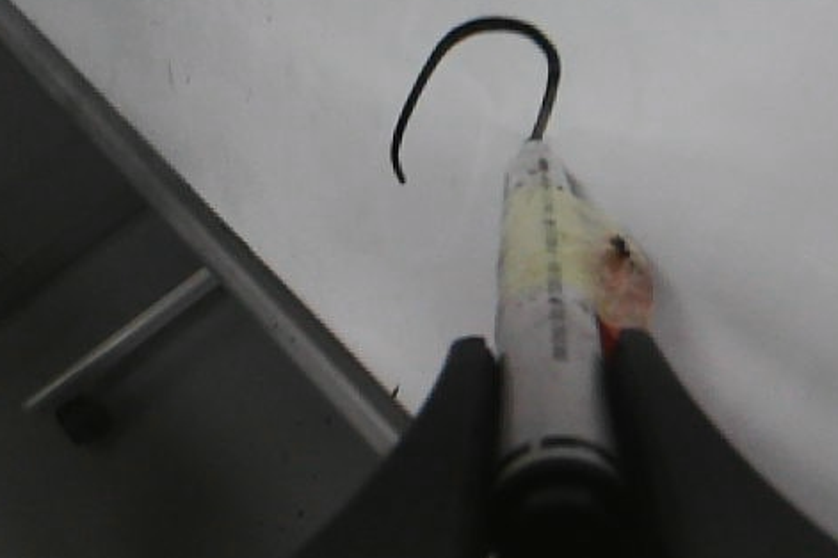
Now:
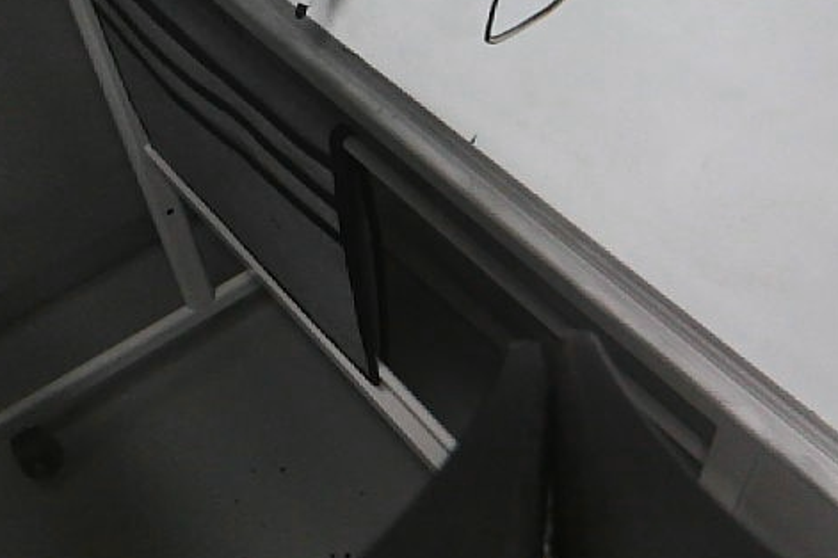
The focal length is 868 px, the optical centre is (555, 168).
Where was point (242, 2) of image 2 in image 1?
[100, 140]
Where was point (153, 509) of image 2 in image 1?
[204, 468]
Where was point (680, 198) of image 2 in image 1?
out of view
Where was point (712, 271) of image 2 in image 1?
out of view
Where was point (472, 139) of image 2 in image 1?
[394, 390]
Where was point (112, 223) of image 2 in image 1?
[118, 180]
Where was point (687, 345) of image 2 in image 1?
out of view
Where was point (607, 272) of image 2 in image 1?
out of view
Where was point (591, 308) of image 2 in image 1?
out of view
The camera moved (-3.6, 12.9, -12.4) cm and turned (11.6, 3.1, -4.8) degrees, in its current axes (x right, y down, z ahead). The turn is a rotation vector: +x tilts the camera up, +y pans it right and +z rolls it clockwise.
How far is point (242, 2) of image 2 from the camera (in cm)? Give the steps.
In image 1: (100, 140)
Lens distortion: small
Without the rotation = (100, 140) rotated by (-11.6, -3.1, 4.8) degrees = (30, 277)
Shift in y = 277 − 2 = 275 px
Pixels from centre = 277 − 168 = 109 px
Depth = (focal length × move down − pixels from centre × move ahead) ÷ shift = (868 × 12.9 − 109 × (-12.4)) ÷ 275 = (11197.2 − (-1351.6)) ÷ 275 = 12548.8 ÷ 275 = 45.6 cm
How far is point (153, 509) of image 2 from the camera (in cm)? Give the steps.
In image 1: (204, 468)
Lens distortion: small
Without the rotation = (204, 468) rotated by (-11.6, -3.1, 4.8) degrees = (76, 656)
Shift in y = 656 − 509 = 147 px
Pixels from centre = 656 − 168 = 488 px
Depth = (focal length × move down − pixels from centre × move ahead) ÷ shift = (868 × 12.9 − 488 × (-12.4)) ÷ 147 = (11197.2 − (-6051.2)) ÷ 147 = 17248.4 ÷ 147 = 117.3 cm
